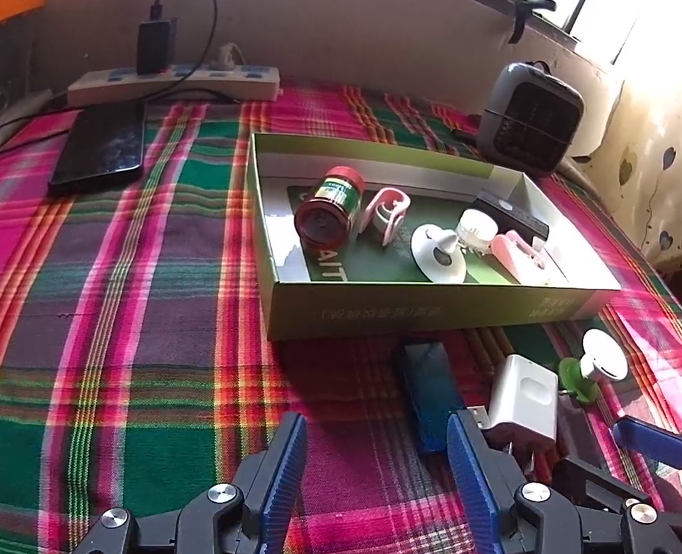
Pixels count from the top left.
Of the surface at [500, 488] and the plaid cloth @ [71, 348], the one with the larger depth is the plaid cloth @ [71, 348].
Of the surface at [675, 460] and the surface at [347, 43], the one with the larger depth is the surface at [347, 43].
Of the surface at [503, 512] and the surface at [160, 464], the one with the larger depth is the surface at [160, 464].
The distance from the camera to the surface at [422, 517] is 5 inches.
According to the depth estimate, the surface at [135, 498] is 4 inches from the camera.
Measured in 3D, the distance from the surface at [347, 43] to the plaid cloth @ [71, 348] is 19 inches.
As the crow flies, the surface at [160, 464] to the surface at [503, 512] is 5 inches.
